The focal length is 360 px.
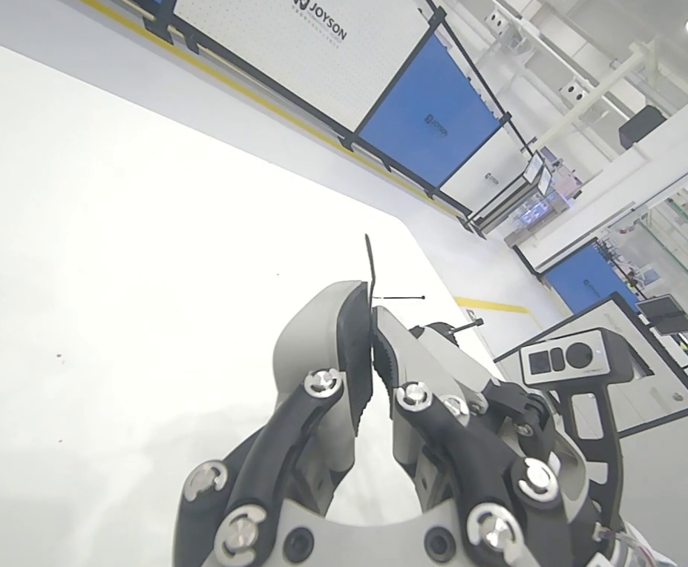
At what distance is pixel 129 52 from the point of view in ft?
5.349

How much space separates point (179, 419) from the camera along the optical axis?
22.1cm

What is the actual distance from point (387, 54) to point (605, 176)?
2633 mm

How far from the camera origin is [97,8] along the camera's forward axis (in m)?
1.675

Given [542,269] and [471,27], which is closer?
[542,269]

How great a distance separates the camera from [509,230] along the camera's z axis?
4.114 m

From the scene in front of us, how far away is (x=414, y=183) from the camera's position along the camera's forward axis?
3258 millimetres

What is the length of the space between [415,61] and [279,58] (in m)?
0.876

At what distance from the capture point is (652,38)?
3922mm

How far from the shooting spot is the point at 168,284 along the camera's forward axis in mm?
280

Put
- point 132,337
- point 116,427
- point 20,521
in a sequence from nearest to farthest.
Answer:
point 20,521 < point 116,427 < point 132,337

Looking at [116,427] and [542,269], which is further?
[542,269]

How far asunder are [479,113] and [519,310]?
1.729m

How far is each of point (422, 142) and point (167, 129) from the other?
8.981ft

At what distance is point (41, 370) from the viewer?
195 millimetres

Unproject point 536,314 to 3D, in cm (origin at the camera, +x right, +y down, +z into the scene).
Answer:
(196.4, 31.8, 320.4)

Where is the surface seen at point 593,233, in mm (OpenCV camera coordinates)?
(2640, -535, 3353)

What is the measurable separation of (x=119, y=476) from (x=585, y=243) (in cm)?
439.3

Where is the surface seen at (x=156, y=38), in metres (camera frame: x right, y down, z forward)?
(-0.929, -1.215, 1.837)

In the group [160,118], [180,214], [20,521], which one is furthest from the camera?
[160,118]

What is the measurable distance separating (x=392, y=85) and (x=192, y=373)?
259.8cm

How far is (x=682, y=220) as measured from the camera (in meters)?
3.985
